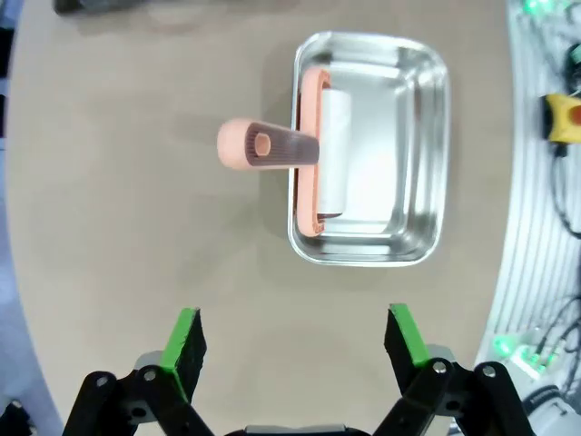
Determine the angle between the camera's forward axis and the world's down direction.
10 deg
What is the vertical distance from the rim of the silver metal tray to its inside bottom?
5.8 cm
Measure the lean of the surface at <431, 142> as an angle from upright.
3 deg
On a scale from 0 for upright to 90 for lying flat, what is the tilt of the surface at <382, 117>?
90 deg
